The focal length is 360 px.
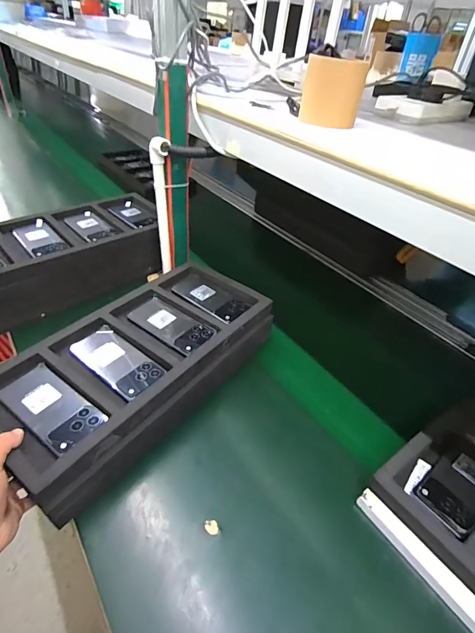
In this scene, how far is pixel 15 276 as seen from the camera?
66.4 cm

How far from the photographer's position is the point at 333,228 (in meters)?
1.055

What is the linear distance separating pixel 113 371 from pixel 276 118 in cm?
44.1

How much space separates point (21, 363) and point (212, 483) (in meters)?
0.335

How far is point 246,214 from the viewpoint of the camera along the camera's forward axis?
3.862 ft

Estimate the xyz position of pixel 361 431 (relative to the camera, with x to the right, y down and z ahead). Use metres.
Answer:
(0.193, 0.178, 0.564)

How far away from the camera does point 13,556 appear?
3.220 ft

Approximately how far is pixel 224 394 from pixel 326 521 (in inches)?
9.24

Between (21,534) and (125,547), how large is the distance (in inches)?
28.91

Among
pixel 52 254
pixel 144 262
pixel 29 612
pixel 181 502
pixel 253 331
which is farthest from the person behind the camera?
pixel 29 612

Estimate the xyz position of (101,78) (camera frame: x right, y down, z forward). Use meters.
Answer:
(-0.449, -0.785, 1.195)

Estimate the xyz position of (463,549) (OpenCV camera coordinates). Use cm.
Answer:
(26.7, 27.6, 42.8)

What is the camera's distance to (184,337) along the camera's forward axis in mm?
594

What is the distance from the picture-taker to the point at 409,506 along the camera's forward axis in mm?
461

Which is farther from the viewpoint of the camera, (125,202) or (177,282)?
(125,202)

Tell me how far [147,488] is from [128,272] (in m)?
0.453

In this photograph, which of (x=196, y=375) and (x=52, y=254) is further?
(x=52, y=254)

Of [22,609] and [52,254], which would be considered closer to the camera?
[52,254]

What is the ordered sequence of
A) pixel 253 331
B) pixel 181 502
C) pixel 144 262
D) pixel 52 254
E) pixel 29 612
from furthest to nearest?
pixel 29 612 > pixel 144 262 > pixel 52 254 > pixel 253 331 > pixel 181 502

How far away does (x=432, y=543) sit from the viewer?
43.5cm

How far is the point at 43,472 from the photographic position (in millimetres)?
414

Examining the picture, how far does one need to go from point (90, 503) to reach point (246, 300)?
0.395 metres

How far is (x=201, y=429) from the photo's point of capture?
57.9 centimetres
